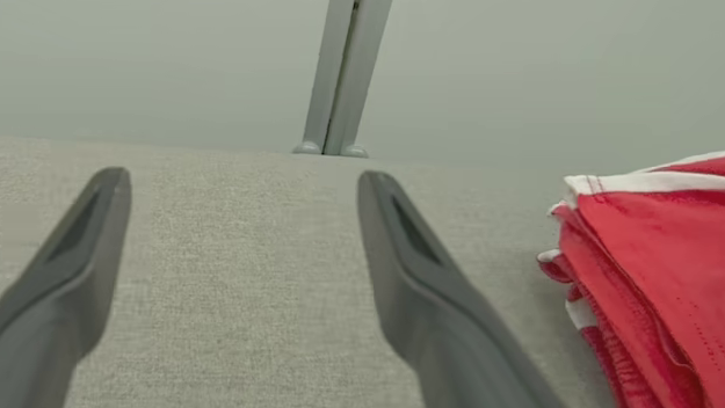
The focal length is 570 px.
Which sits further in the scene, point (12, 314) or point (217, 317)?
point (217, 317)

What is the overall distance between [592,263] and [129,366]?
0.786ft

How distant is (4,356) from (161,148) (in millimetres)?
388

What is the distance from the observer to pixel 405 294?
0.288ft

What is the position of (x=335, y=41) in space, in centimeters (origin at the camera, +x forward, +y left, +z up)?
(73.1, 3.3, 21.1)

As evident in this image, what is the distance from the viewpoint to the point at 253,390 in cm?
25.1

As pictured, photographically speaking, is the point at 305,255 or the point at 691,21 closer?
the point at 305,255

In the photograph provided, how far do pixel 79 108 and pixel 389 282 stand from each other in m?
0.703

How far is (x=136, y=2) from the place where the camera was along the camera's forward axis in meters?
0.628

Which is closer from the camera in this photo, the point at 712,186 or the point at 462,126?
the point at 712,186

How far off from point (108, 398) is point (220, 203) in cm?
16.8

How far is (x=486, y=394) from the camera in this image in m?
0.074

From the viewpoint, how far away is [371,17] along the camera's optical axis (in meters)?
0.727

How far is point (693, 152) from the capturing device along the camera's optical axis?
3.194ft

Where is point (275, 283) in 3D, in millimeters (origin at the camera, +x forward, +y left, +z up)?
(313, 47, -44)

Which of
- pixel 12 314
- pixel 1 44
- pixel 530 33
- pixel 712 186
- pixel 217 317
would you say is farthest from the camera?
pixel 530 33

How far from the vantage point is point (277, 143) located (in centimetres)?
78.3

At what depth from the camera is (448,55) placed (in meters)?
0.783

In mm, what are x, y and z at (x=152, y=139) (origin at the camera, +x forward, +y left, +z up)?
(726, 280, 86)

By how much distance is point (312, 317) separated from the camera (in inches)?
11.76

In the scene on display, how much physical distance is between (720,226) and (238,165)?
0.960ft

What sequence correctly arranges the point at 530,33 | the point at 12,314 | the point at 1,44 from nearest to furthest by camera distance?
the point at 12,314 < the point at 1,44 < the point at 530,33

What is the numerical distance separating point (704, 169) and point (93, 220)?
0.345 m
